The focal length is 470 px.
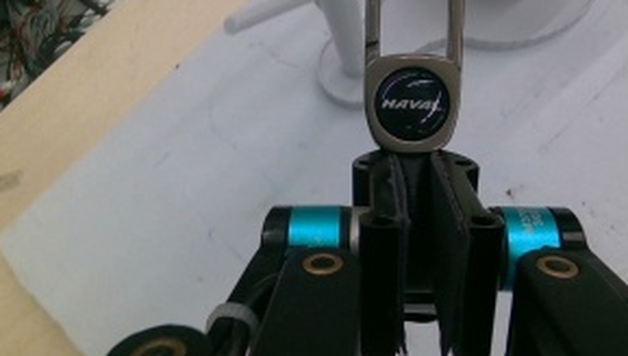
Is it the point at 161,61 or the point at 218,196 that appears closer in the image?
the point at 218,196

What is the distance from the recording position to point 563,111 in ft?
1.057

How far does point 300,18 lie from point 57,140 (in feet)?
0.716

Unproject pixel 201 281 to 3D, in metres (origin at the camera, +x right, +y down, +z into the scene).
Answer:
(-0.080, 0.074, 0.351)

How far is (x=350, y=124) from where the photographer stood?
1.140 feet

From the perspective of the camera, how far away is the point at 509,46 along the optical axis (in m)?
0.329

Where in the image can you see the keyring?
(416,70)

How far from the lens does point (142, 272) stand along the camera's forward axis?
1.180 ft

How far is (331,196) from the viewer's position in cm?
34.3

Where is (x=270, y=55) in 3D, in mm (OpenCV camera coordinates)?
(-32, -94, 365)

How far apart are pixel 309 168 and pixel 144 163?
12.6 centimetres

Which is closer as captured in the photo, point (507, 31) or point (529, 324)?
point (529, 324)

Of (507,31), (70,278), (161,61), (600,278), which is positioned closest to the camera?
(600,278)

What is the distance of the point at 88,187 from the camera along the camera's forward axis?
1.232 ft

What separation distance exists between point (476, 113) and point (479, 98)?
0.012 meters

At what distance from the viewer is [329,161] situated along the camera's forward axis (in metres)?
0.347

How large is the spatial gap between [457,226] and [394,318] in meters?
0.020

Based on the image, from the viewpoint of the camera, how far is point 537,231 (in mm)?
81
